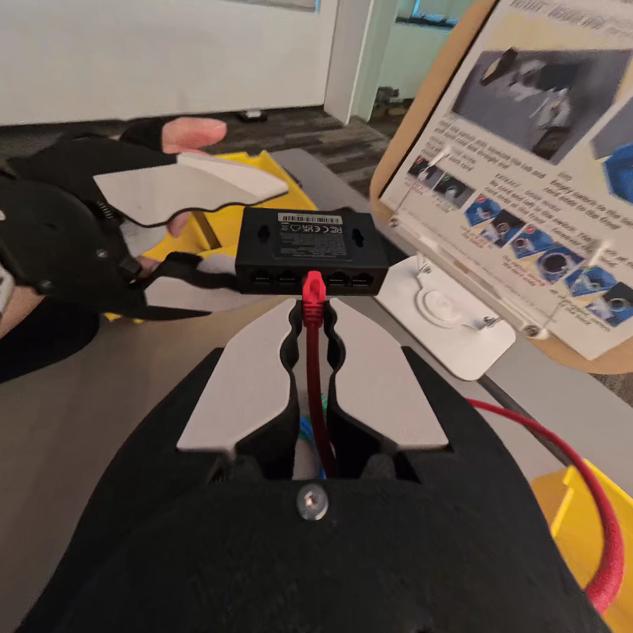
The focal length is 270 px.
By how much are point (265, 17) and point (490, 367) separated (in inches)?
126.91

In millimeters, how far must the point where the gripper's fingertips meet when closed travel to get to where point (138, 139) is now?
140

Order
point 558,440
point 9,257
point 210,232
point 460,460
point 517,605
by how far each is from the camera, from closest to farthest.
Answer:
point 517,605
point 460,460
point 9,257
point 558,440
point 210,232

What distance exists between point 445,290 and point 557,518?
1.124ft

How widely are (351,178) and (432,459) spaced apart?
96.86 inches

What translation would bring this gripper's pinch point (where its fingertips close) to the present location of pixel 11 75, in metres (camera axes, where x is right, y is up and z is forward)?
(-1.906, 1.502, 1.517)

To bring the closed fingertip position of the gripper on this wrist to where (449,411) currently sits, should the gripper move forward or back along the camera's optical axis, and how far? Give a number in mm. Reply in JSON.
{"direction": "back", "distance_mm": 73}

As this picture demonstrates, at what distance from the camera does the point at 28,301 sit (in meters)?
0.176

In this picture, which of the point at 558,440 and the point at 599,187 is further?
the point at 599,187

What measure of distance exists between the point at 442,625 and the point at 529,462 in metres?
0.403

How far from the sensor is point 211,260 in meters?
0.200

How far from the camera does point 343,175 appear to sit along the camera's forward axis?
2.223m

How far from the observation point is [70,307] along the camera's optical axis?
0.333 meters

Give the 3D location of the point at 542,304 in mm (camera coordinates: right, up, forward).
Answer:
(222, 12, 262)

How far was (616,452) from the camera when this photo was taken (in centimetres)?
35.2

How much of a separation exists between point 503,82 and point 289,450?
16.78 inches

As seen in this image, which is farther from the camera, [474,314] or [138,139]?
[474,314]

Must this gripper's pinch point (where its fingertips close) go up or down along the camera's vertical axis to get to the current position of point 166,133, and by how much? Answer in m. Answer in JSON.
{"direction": "up", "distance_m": 0.104}

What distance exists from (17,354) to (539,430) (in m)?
0.511

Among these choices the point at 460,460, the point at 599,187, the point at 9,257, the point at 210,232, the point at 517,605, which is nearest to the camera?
the point at 517,605

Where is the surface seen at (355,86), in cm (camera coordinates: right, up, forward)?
(39.2, 232.9, 268.6)

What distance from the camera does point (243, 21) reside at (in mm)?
2154

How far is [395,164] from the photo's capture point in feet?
1.112

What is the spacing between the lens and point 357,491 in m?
0.052

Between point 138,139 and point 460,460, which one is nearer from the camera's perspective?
point 460,460

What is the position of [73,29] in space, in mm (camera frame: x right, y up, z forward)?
(-1542, 1818, 1684)

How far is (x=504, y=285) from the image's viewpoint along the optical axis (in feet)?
0.914
